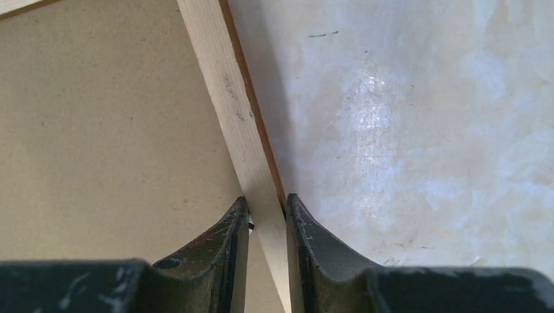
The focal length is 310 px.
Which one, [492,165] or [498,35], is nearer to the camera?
[498,35]

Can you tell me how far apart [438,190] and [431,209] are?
1.1cm

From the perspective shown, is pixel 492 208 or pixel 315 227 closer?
pixel 315 227

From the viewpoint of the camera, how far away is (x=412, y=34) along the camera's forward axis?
0.132 meters

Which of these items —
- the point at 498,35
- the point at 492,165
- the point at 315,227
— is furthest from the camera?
the point at 492,165

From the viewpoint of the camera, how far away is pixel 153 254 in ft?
0.548

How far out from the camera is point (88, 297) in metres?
0.031

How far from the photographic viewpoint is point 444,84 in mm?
138

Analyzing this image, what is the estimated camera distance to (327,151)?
0.498 ft

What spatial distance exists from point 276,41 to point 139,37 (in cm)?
5.7

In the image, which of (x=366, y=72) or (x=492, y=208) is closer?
(x=366, y=72)

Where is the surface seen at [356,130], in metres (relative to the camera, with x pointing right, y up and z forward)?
(0.038, 0.012, 0.148)

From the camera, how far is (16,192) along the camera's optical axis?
15.3cm

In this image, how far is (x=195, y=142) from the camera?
0.145 metres

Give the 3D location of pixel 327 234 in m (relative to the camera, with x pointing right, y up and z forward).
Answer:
(0.015, -0.024, 0.095)

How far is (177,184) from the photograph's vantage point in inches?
6.02

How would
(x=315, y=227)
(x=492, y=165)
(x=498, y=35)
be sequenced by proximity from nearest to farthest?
(x=315, y=227)
(x=498, y=35)
(x=492, y=165)

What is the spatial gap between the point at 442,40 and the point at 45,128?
0.181 m

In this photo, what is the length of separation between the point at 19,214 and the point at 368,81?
185mm

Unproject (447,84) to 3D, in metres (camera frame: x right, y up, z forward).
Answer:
(0.076, 0.032, 0.138)

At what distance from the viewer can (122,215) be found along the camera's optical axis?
159 mm

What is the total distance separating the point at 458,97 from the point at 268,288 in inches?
5.41

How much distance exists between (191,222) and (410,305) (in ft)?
0.468
